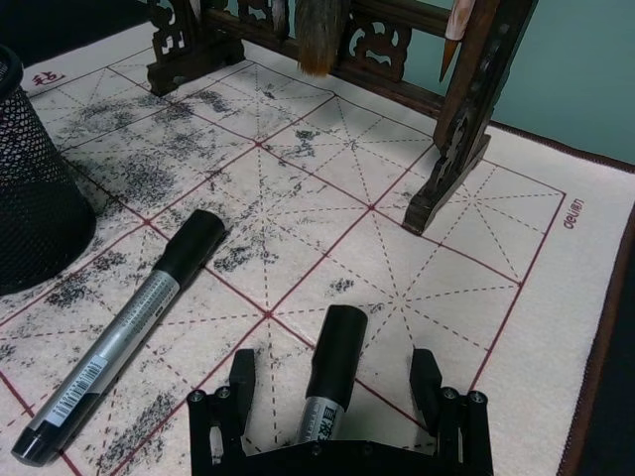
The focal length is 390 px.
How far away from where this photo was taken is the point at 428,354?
6.62 inches

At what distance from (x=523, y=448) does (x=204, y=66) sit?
35.8 cm

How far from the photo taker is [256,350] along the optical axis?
188 mm

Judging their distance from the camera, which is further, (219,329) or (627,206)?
(627,206)

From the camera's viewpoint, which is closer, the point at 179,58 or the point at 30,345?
the point at 30,345

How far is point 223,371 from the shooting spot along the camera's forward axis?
0.18 metres

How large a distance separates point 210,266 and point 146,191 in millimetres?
78

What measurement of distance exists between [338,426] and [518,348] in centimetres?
9.8

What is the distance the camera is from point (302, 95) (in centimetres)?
33.9

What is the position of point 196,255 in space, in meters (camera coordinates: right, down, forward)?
(-0.063, 0.009, 0.208)

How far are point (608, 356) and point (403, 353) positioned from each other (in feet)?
0.33

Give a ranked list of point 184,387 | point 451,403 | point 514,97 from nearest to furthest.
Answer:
point 451,403 < point 184,387 < point 514,97

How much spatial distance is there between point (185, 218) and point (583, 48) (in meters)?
0.29

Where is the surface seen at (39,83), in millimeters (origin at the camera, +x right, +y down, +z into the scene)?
(-240, -134, 337)

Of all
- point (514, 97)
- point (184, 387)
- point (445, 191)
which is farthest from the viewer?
point (514, 97)

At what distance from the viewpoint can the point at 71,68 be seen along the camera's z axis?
0.35 m

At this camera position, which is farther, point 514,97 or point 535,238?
point 514,97

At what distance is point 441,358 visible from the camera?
187 millimetres

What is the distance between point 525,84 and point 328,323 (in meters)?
0.25

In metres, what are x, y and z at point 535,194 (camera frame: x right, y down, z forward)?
(0.150, -0.029, 0.264)

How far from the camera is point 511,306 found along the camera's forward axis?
206 millimetres

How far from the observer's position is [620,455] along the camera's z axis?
0.16 metres

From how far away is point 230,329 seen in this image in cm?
19.4
